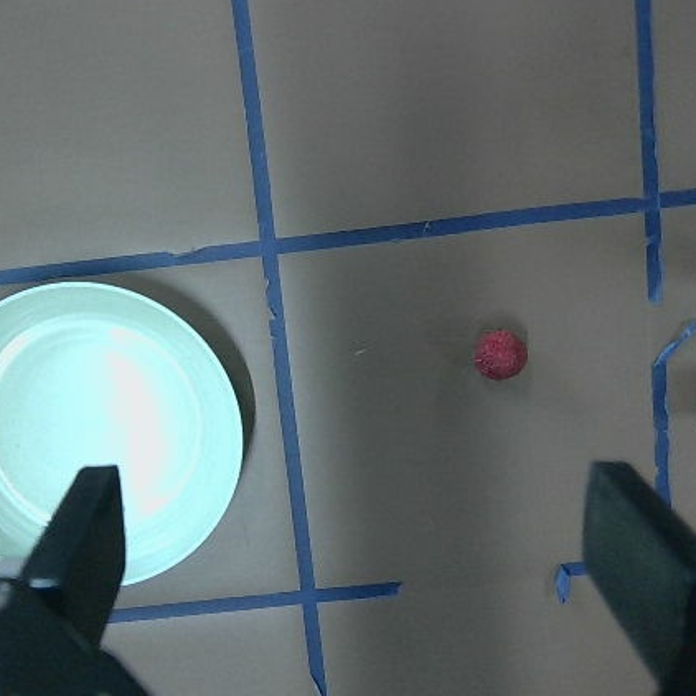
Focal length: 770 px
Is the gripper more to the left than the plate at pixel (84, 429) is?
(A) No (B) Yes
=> (A)
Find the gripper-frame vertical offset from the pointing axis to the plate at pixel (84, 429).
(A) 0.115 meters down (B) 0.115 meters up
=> (A)
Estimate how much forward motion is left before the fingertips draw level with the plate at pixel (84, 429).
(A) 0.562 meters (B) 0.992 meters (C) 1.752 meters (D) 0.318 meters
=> (D)
